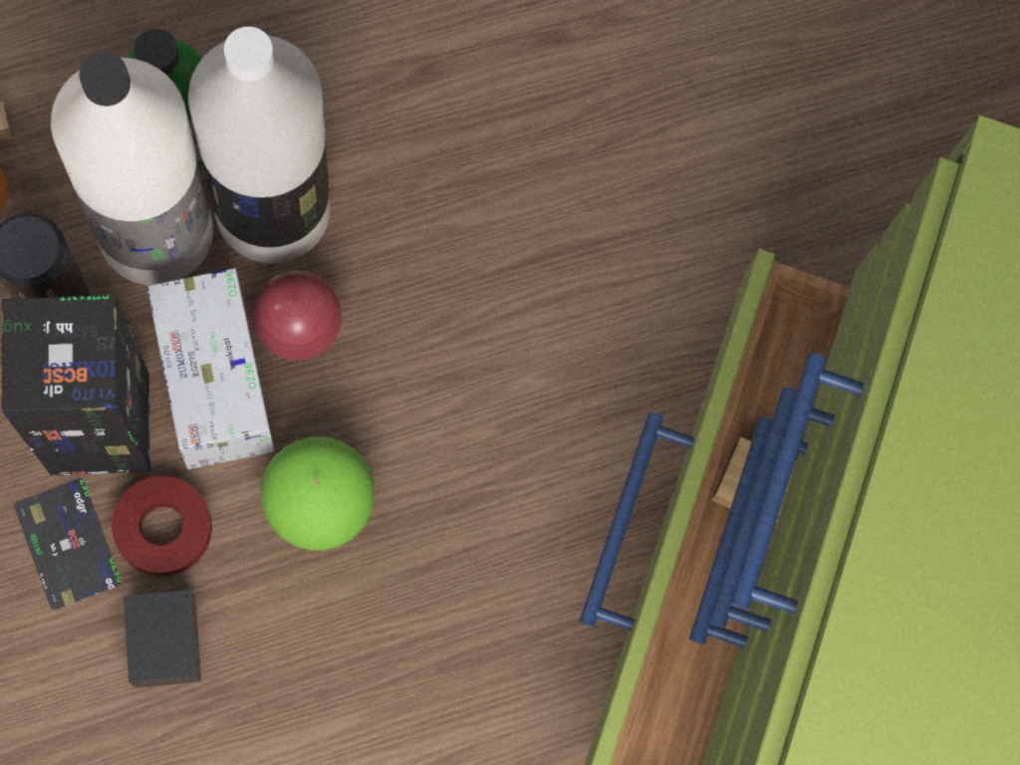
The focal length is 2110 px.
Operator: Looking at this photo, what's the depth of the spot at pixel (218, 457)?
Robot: 5.1 ft
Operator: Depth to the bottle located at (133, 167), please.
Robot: 4.5 ft
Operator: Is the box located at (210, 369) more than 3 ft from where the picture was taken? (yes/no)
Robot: yes
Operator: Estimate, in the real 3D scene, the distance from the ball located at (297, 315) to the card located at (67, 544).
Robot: 0.8 ft
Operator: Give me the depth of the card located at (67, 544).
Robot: 5.1 ft
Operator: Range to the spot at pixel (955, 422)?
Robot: 3.8 ft
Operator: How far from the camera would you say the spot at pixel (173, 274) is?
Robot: 5.2 ft
